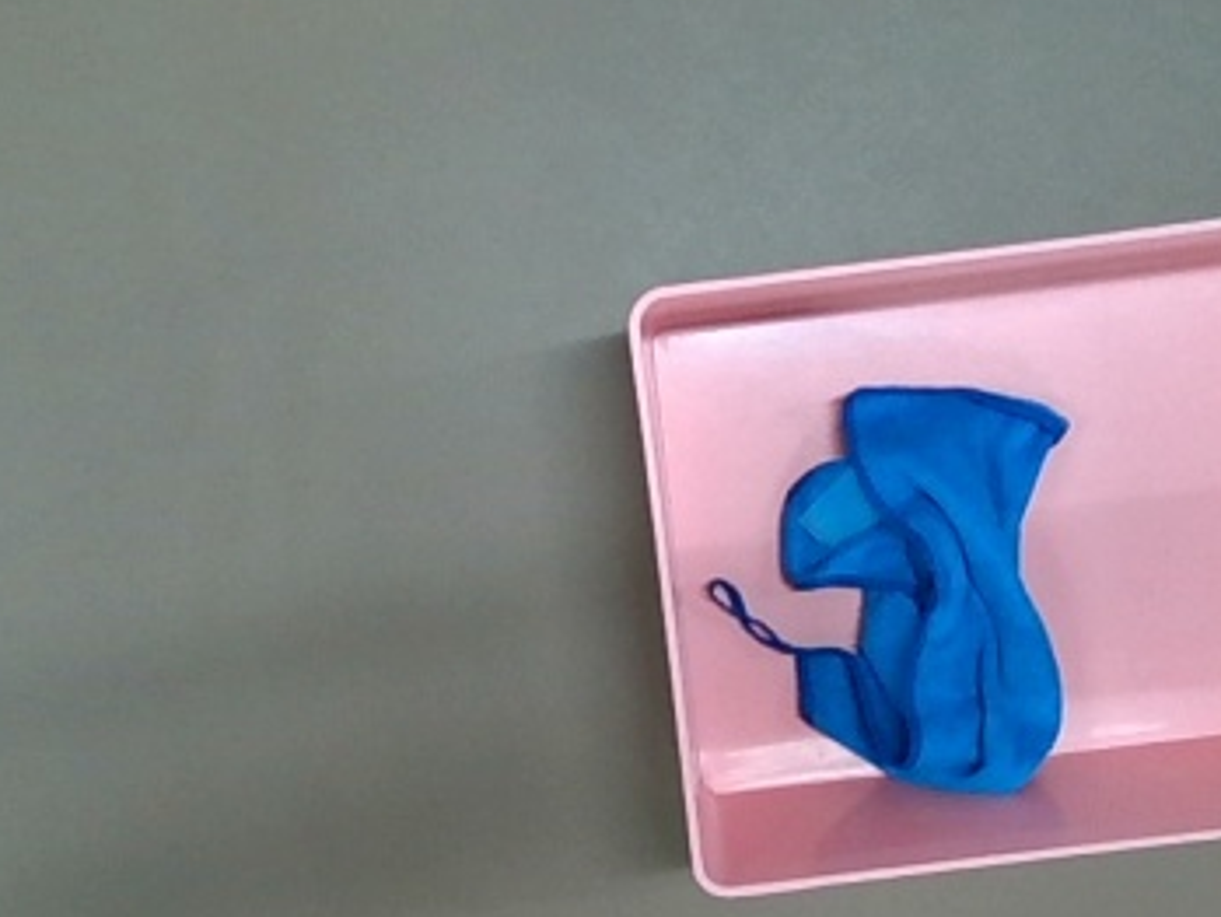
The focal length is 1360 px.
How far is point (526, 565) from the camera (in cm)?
62.0
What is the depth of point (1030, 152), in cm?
58.3
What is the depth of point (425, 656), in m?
0.63
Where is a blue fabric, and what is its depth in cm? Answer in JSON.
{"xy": [946, 687], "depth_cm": 58.8}
